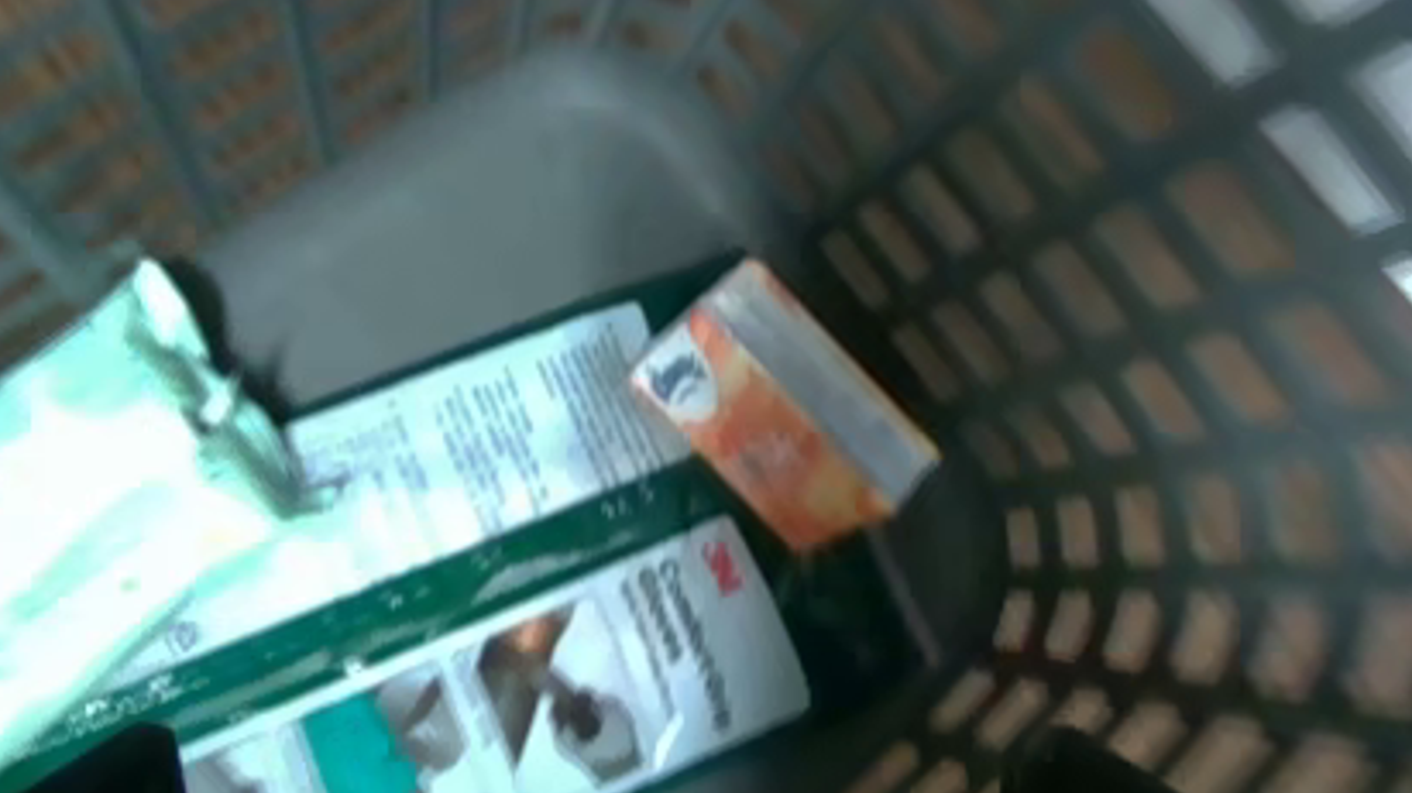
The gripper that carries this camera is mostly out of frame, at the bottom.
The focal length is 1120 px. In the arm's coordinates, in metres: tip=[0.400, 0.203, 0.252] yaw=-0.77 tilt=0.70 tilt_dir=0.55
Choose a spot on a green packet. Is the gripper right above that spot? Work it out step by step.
Green packet: at (204, 684)
Spot straight below the gripper: (413, 687)
Error right in the image ≈ -0.054 m
Error up in the image ≈ 0.000 m
Image right, in the arm's axes = (cos(yaw), sin(yaw)) = (cos(-0.77), sin(-0.77)) = (0.718, -0.696)
Image up, in the arm's axes = (-sin(yaw), cos(yaw)) = (0.696, 0.718)
Move = error right * image right + error up * image up = -0.054 * (0.718, -0.696) + 0.000 * (0.696, 0.718) = (-0.039, 0.038) m
Target = tip + move = (0.400, 0.203) + (-0.039, 0.038) = (0.361, 0.241) m
Distance to move = sqrt((-0.039)^2 + 0.038^2) = 0.054 m
Lined up (within 0.02 m)? 0.054 >= 0.02, so no
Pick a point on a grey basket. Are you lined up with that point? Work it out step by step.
Grey basket: at (1156, 66)
Spot straight below the gripper: (413, 687)
Error right in the image ≈ 0.131 m
Error up in the image ≈ 0.125 m
Image right, in the arm's axes = (cos(yaw), sin(yaw)) = (cos(-0.77), sin(-0.77)) = (0.718, -0.696)
Image up, in the arm's axes = (-sin(yaw), cos(yaw)) = (0.696, 0.718)
Move = error right * image right + error up * image up = 0.131 * (0.718, -0.696) + 0.125 * (0.696, 0.718) = (0.181, -0.001) m
Target = tip + move = (0.400, 0.203) + (0.181, -0.001) = (0.581, 0.202) m
Distance to move = sqrt(0.181^2 + (-0.001)^2) = 0.181 m
Lined up (within 0.02 m)? 0.181 >= 0.02, so no
